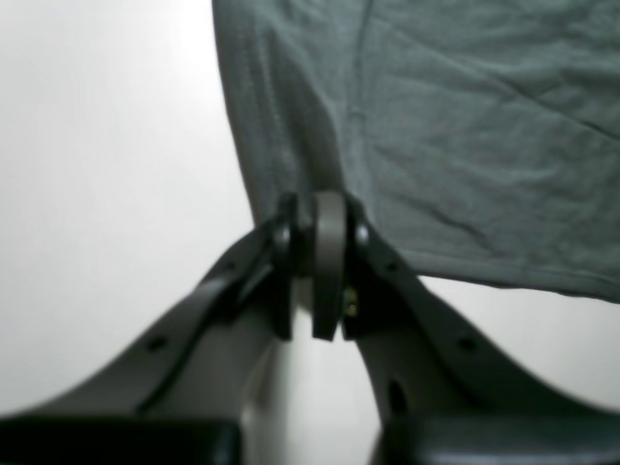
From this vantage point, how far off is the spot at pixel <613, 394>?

About 23 centimeters

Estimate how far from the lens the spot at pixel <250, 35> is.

About 13 centimeters

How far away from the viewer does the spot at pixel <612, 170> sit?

About 21 centimeters

